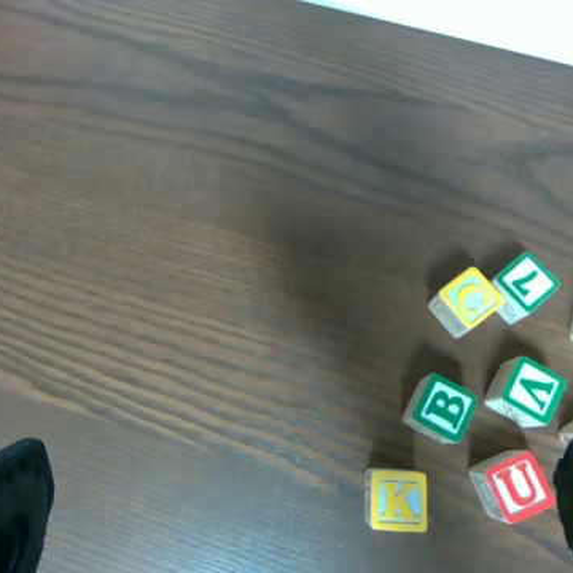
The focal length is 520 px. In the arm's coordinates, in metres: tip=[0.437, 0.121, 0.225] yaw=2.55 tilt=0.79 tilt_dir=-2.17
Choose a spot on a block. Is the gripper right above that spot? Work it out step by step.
Block: at (527, 387)
Spot straight below the gripper: (292, 467)
Error right in the image: about 0.134 m
Error up in the image: about 0.044 m
Image right, in the arm's axes = (cos(yaw), sin(yaw)) = (cos(2.55), sin(2.55)) = (-0.830, 0.558)
Image up, in the arm's axes = (-sin(yaw), cos(yaw)) = (-0.558, -0.830)
Move = error right * image right + error up * image up = 0.134 * (-0.830, 0.558) + 0.044 * (-0.558, -0.830) = (-0.136, 0.038) m
Target = tip + move = (0.437, 0.121) + (-0.136, 0.038) = (0.301, 0.159) m
Length of the move = sqrt((-0.136)^2 + 0.038^2) = 0.141 m
Lined up (within 0.02 m)? 0.141 >= 0.02, so no
